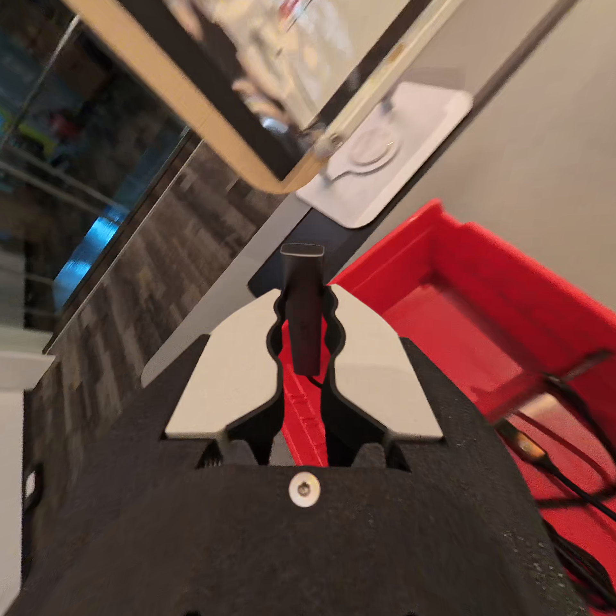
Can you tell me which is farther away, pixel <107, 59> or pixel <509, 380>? pixel <107, 59>
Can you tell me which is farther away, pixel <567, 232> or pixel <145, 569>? pixel <567, 232>
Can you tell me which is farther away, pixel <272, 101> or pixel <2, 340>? pixel <2, 340>
